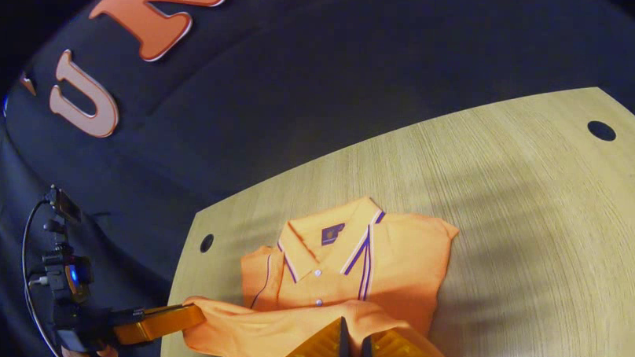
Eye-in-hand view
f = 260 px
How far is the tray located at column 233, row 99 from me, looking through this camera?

This photo doesn't show any tray.

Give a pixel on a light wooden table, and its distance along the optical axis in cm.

column 551, row 242, 17.1cm

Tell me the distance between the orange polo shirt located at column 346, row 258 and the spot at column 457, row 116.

A straight line from the orange polo shirt located at column 346, row 258 to the spot at column 457, row 116 would be 33.1cm long.

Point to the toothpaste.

This photo doesn't show any toothpaste.

